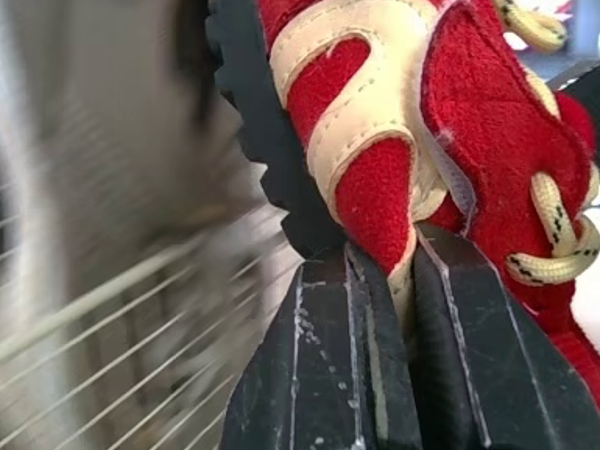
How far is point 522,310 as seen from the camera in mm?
71

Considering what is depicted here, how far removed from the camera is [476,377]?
0.062 meters

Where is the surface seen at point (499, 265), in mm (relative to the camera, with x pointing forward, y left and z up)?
(96, -32, -6)

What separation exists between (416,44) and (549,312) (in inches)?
1.97

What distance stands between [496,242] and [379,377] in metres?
0.040

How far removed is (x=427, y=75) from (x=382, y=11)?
0.043 feet

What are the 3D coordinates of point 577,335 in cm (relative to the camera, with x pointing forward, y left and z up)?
(10.8, -5.0, -2.0)

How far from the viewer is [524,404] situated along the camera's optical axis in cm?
6.0

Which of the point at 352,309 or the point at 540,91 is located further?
the point at 540,91

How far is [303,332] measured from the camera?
68 millimetres

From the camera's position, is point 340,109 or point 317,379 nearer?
point 317,379

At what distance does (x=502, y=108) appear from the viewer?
9.5 cm

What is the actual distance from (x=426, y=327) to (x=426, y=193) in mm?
29

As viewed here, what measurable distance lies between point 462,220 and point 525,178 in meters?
0.012

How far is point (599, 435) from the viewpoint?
59 mm

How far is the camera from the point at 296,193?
0.110 m

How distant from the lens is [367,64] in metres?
0.092

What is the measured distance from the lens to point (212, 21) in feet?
0.384

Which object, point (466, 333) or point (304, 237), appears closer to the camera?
point (466, 333)

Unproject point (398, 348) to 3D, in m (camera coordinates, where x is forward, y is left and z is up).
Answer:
(0.068, -0.011, -0.014)
